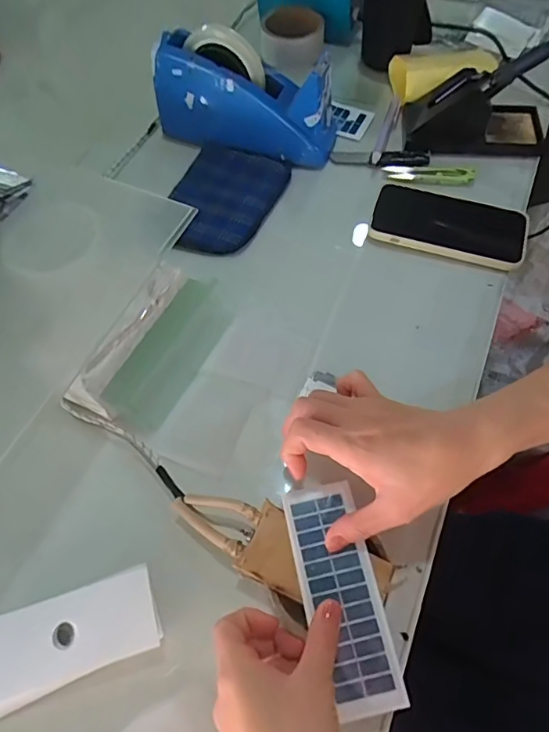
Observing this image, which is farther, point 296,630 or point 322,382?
point 322,382

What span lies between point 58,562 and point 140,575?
0.277 ft

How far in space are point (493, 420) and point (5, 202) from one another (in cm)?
44.5

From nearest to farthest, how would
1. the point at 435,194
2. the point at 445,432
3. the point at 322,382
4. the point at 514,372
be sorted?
the point at 445,432 < the point at 322,382 < the point at 435,194 < the point at 514,372

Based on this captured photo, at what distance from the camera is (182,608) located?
1.223 feet

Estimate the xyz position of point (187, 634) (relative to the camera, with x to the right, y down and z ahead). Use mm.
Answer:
(-64, 197, 362)

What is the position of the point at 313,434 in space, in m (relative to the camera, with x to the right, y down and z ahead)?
(0.027, 0.047, 0.336)

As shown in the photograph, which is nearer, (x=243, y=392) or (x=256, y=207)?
(x=243, y=392)

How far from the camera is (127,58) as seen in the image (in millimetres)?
1171

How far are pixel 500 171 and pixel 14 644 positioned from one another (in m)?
0.665

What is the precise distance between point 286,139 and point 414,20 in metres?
0.267

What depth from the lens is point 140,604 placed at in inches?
13.65

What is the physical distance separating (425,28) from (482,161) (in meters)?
0.217

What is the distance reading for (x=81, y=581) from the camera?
38.7 cm

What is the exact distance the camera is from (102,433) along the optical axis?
431mm

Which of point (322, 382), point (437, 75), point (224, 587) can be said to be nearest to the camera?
point (224, 587)

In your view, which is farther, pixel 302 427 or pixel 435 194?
pixel 435 194

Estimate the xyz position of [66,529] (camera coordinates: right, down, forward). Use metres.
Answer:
(-0.170, 0.134, 0.405)

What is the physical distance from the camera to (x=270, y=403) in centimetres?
44.2

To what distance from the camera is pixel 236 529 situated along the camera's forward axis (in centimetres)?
37.4

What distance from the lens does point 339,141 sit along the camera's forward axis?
0.617 m

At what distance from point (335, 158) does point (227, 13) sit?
0.599m

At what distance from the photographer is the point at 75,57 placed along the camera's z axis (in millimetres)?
1179
